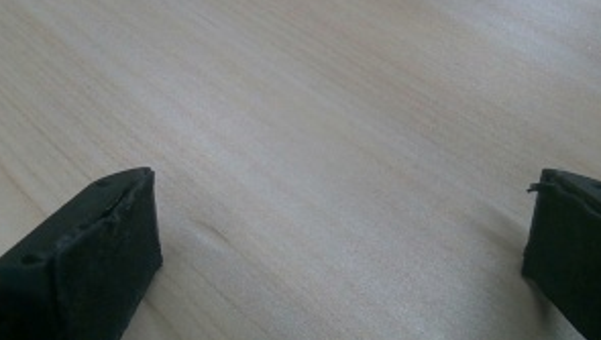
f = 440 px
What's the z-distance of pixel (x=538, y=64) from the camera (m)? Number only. 0.129
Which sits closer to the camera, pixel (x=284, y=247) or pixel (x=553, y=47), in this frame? pixel (x=284, y=247)
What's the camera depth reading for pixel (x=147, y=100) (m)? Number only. 0.123
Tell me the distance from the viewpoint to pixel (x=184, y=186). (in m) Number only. 0.111
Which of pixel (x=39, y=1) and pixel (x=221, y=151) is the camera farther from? pixel (x=39, y=1)
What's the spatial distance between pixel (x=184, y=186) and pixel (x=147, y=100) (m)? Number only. 0.029
